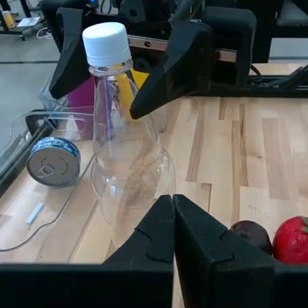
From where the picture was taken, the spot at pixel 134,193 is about 23 centimetres away.
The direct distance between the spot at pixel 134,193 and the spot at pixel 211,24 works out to 14 centimetres.
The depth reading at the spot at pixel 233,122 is 57 centimetres.
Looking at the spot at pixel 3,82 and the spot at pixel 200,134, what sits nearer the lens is the spot at pixel 200,134.
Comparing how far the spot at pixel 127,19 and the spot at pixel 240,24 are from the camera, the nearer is the spot at pixel 240,24.
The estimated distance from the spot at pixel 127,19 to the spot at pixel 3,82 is 323 centimetres.
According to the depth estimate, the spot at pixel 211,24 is 20 centimetres from the camera.
